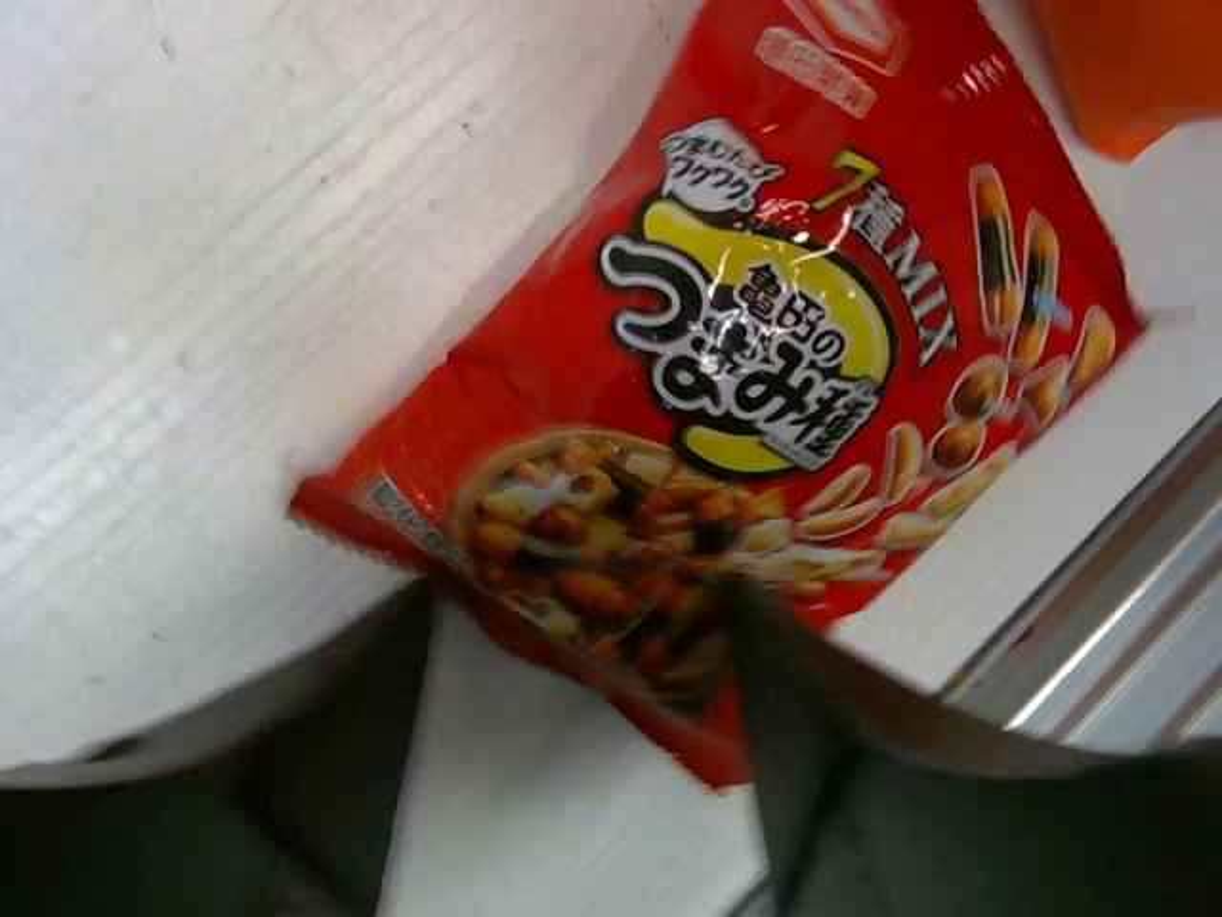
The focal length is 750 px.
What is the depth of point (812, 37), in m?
0.122
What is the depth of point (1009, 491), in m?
0.177
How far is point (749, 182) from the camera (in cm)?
12.2
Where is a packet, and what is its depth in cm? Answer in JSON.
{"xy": [833, 291], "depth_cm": 12.6}
